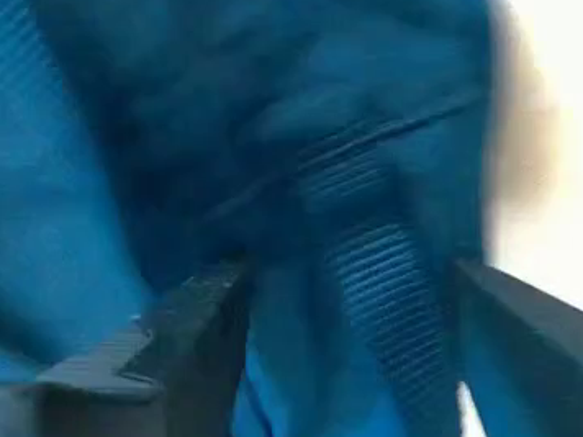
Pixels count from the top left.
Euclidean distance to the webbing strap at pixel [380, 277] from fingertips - 0.6 cm.
